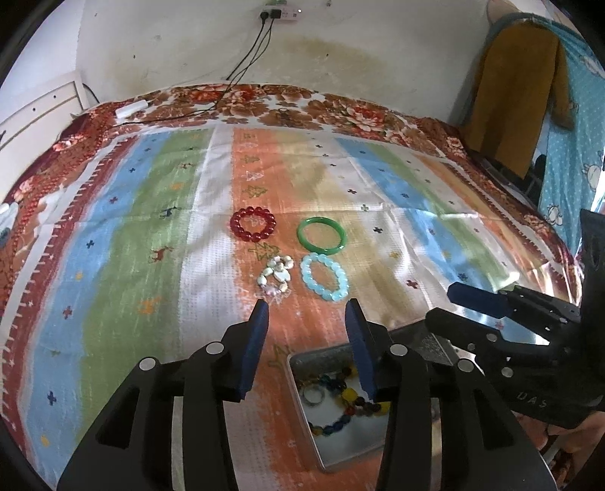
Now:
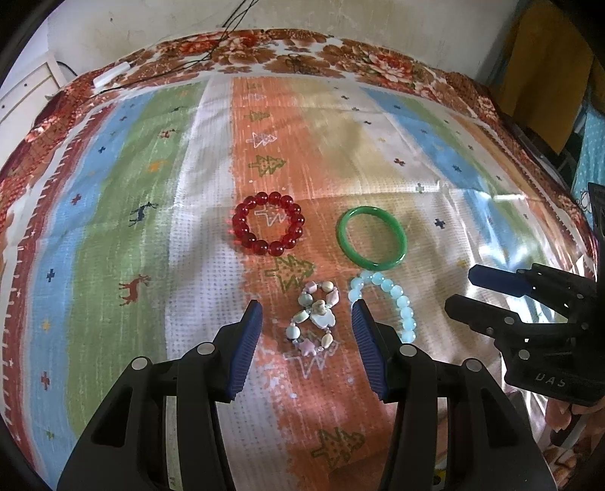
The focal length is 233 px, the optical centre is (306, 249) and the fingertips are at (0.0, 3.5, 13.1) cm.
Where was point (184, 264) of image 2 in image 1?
[197, 241]
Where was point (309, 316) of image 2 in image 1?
[273, 272]
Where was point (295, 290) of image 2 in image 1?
[266, 260]
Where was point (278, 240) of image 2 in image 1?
[258, 232]
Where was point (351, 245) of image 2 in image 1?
[306, 239]
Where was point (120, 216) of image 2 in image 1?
[152, 213]
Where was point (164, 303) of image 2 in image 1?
[182, 259]
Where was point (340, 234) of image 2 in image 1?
[299, 233]
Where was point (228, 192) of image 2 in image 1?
[228, 205]
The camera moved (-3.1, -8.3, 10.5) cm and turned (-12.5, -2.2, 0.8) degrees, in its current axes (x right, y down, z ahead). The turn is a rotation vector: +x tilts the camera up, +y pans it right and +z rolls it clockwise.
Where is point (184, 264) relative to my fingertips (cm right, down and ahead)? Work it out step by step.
Same point in image 1: (197, 241)
Lens distortion: noticeable, but triangulation still works here
Without the rotation = (197, 241) rotated by (12.5, 2.2, -0.8) degrees = (204, 191)
Shift in y = 191 - 264 = -73 px
Pixels from centre = 191 - 249 = -58 px
Depth = (focal length * move down - pixels from centre * move ahead) / shift = (233 * (-8.3) - (-58) * 10.5) / (-73) = (-1933.9 - (-609)) / (-73) = -1324.9 / (-73) = 18.1 cm
Right of the camera ~ -10.5 cm
Down from the camera ~ 1.3 cm
Offset = (right, down, depth) - fingertips = (-10.5, 1.3, 18.1) - (0.0, 3.5, 13.1) = (-10.5, -2.2, 5.0) cm
Is that point where the fingertips would close? no
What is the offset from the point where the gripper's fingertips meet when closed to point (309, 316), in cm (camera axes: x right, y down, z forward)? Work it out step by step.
Same point in image 1: (273, 272)
Lens distortion: small
Without the rotation = (273, 272) rotated by (12.5, 2.2, -0.8) degrees = (282, 221)
Shift in y = 221 - 316 = -95 px
Pixels from centre = 221 - 249 = -28 px
Depth = (focal length * move down - pixels from centre * move ahead) / shift = (233 * (-8.3) - (-28) * 10.5) / (-95) = (-1933.9 - (-294)) / (-95) = -1639.9 / (-95) = 17.3 cm
Right of the camera = (x - centre x) * depth / focal length = (309 - 306) * 17.3 / 233 = 0.2 cm
Down from the camera = (y - centre y) * depth / focal length = (316 - 249) * 17.3 / 233 = 5.0 cm
Offset = (right, down, depth) - fingertips = (0.2, 5.0, 17.3) - (0.0, 3.5, 13.1) = (0.2, 1.5, 4.2) cm
Is that point where the fingertips would close? no
